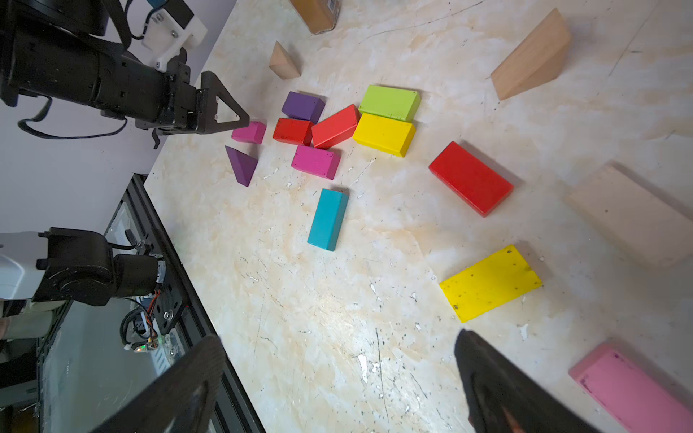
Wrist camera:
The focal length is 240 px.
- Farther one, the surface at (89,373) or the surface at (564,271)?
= surface at (89,373)
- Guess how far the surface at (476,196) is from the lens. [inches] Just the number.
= 7.8
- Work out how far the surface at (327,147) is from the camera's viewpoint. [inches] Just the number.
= 12.0
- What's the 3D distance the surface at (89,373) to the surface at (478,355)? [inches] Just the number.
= 29.5
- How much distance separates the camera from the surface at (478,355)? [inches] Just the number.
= 3.3
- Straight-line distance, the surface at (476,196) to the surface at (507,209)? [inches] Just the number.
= 1.1
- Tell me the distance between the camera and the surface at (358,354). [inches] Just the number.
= 9.2
